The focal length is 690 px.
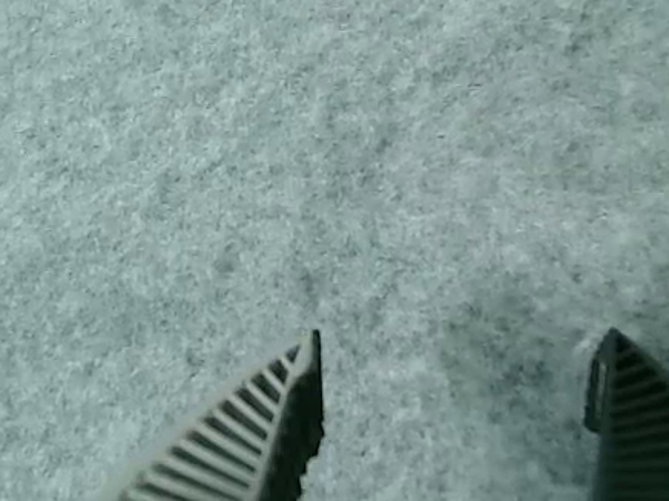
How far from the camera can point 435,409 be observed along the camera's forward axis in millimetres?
169

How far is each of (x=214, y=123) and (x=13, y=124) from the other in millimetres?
99

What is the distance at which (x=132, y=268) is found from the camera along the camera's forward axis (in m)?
0.229

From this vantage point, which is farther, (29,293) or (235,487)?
(29,293)

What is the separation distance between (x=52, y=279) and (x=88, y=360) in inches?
1.44

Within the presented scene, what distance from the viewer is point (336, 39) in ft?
0.747

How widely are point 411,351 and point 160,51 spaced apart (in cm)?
15.8

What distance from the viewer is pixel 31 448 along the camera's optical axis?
0.725 feet

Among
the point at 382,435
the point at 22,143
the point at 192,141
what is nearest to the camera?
the point at 382,435

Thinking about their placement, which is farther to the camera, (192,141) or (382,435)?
(192,141)

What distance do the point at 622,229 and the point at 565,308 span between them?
0.95 inches

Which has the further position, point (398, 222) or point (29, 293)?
point (29, 293)

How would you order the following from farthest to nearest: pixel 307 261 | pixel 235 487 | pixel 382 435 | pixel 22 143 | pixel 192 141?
pixel 22 143, pixel 192 141, pixel 307 261, pixel 382 435, pixel 235 487

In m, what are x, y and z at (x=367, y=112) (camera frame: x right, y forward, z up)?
(0.010, 0.211, 0.042)

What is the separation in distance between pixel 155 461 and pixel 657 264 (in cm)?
12.0

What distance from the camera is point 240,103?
236 millimetres

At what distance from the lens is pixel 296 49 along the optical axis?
9.20 inches

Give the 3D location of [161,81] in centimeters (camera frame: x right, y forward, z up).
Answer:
(-6.3, 25.7, 6.2)

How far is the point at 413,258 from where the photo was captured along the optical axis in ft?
0.610

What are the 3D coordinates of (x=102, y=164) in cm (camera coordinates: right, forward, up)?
(-8.3, 25.4, 3.1)

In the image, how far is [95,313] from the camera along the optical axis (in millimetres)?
230

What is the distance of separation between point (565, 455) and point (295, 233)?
97 millimetres

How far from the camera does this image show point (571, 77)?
18.5 cm
